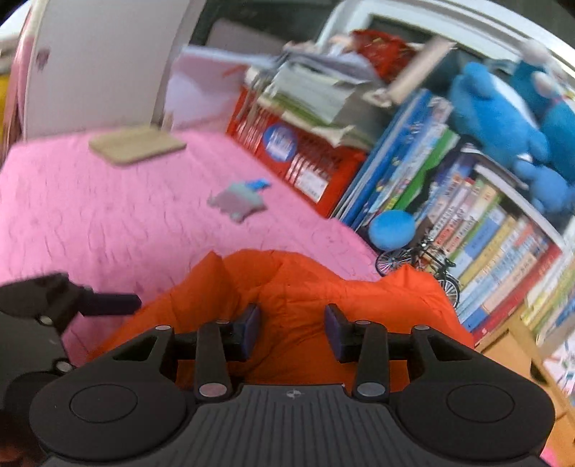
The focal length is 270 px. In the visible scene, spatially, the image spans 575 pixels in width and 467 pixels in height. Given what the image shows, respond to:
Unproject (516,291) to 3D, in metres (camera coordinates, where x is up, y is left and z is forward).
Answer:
(-0.067, -0.350, 0.312)

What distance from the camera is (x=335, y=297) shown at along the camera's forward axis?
0.14 meters

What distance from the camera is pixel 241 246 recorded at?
32.7 centimetres

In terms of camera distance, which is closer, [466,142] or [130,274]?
[130,274]

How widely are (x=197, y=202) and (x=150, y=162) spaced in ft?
0.45

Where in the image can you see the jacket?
[294,280]

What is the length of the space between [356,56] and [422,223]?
29.4cm

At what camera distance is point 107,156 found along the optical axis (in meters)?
0.34

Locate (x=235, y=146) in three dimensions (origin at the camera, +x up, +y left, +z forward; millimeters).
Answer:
(236, 137, 584)

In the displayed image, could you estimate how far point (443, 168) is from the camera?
36.6 cm

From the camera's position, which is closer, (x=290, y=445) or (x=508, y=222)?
(x=290, y=445)

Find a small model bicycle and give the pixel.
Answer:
(420, 262)

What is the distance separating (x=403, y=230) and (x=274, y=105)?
0.30 metres

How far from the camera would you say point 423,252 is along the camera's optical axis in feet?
1.35

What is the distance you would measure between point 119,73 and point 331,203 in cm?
48.7

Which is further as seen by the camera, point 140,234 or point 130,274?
point 140,234

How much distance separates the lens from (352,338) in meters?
0.10

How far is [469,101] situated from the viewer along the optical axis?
0.30m

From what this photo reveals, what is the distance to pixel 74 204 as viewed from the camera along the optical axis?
0.25 m
